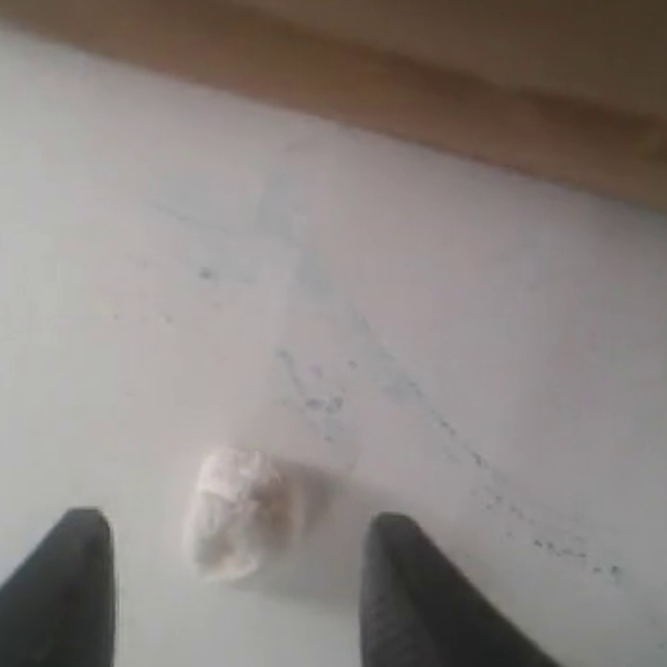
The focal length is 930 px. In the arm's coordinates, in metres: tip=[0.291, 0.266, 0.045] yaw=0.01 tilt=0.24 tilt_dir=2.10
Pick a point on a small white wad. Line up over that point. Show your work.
Small white wad: at (239, 510)
Going straight down, the gripper lands at: (255, 500)
Error right in the picture ≈ -0.002 m
Error up in the picture ≈ -0.002 m
Picture right, in the arm's axes = (cos(yaw), sin(yaw)) = (cos(0.01), sin(0.01)) = (1.000, 0.010)
Picture up, in the arm's axes = (-sin(yaw), cos(yaw)) = (-0.010, 1.000)
Move = error right × picture right + error up × picture up = -0.002 × (1.000, 0.010) + (-0.002) × (-0.010, 1.000) = (-0.002, -0.002) m
New position = tip + move = (0.291, 0.266) + (-0.002, -0.002) = (0.289, 0.264) m
Length of the move = √((-0.002)² + (-0.002)²) = 0.003 m
Lined up before the move (within 0.02 m)? 0.003 < 0.02, so yes
